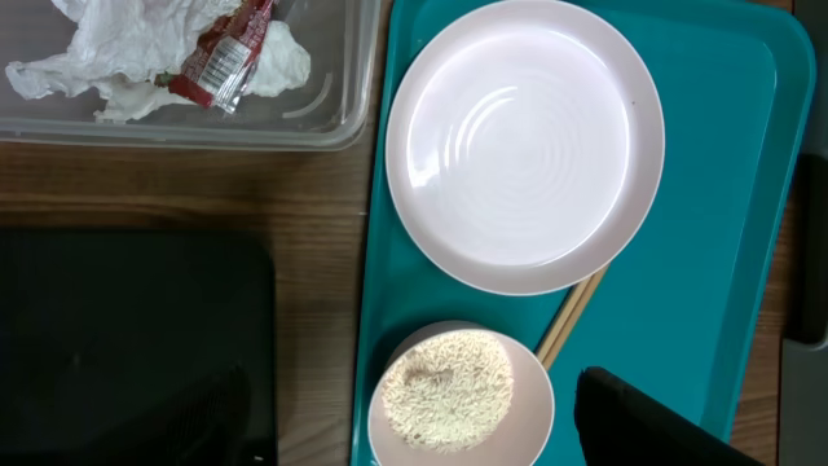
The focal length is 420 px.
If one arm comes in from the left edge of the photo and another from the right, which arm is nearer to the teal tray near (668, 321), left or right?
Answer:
Right
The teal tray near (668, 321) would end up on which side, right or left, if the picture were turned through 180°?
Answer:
Left
